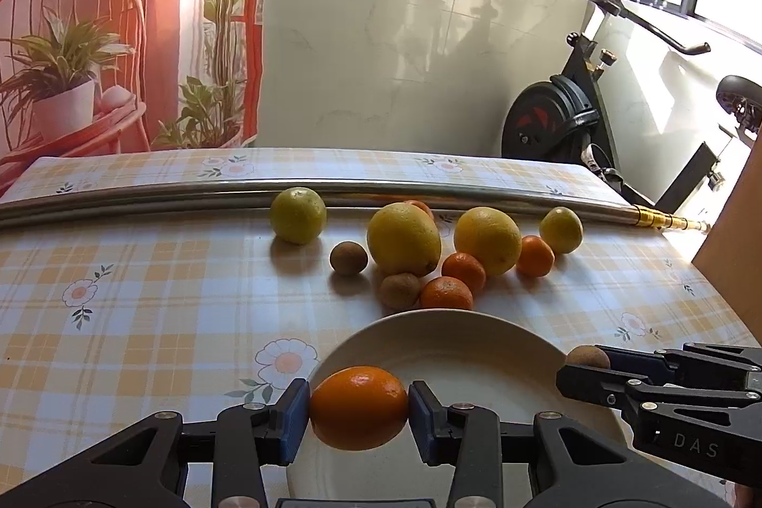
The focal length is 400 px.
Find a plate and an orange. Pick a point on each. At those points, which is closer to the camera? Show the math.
Plate: pixel (475, 358), depth ~ 25.5 cm
Orange: pixel (359, 409), depth ~ 12.7 cm
Comparison: 12.7 < 25.5
Answer: orange
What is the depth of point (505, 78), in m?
1.368
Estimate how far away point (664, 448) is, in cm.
10.9
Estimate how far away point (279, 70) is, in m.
1.200
